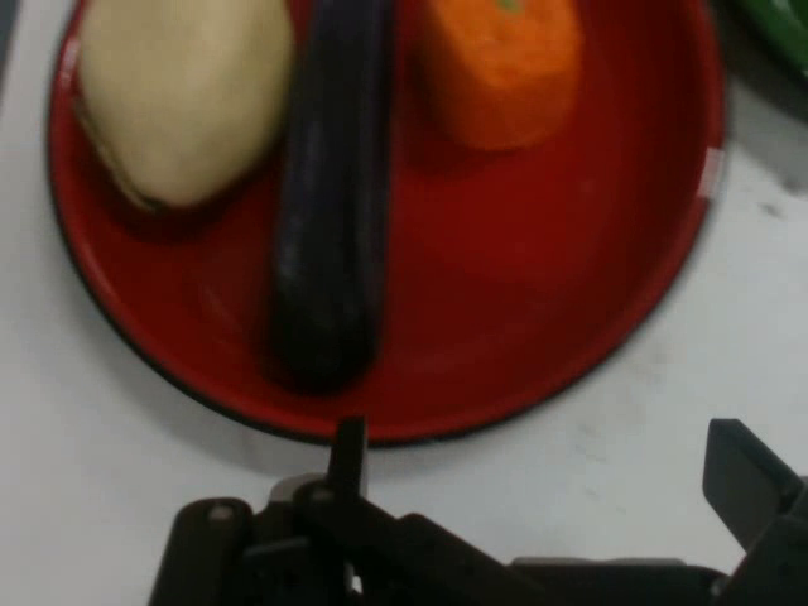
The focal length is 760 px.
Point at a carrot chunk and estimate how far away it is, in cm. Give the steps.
Position in the image: (504, 63)
Edge pixels: (424, 75), (580, 75)
Span in the image = 580 − 424 = 156 px
Physical span ≈ 5.6 cm
Depth = focal length × physical span / span in the image = 760 × 5.6 / 156 = 27.3 cm
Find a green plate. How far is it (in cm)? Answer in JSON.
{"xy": [777, 20], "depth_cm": 26.5}
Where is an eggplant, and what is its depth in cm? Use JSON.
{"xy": [328, 215], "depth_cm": 26.0}
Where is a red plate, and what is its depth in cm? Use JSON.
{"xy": [544, 291], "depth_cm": 28.6}
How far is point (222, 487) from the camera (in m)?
0.289
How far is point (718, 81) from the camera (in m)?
0.259
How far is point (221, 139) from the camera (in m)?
0.271
